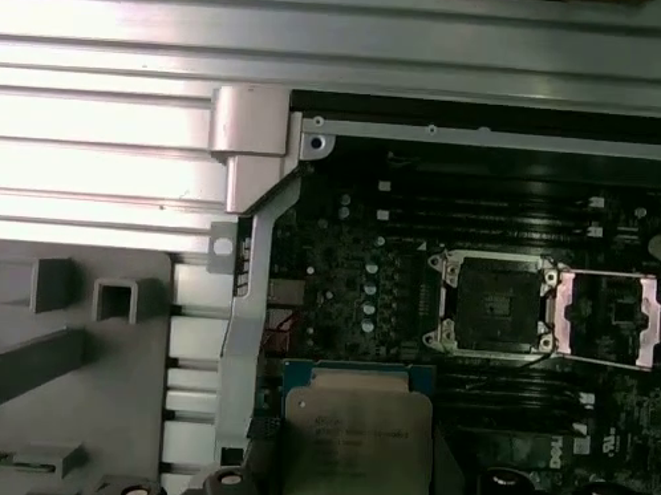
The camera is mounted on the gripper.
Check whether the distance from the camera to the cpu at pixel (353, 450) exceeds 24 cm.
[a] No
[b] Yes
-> [a] No
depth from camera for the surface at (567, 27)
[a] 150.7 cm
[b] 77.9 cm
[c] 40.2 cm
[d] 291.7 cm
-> [c] 40.2 cm
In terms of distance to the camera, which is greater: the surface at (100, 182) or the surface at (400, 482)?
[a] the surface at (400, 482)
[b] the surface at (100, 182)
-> [b] the surface at (100, 182)
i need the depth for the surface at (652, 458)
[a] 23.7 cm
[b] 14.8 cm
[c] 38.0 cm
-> [c] 38.0 cm
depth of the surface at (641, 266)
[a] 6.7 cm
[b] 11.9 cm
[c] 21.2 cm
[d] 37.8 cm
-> [d] 37.8 cm
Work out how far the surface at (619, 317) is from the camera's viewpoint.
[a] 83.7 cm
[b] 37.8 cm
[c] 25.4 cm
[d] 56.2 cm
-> [b] 37.8 cm
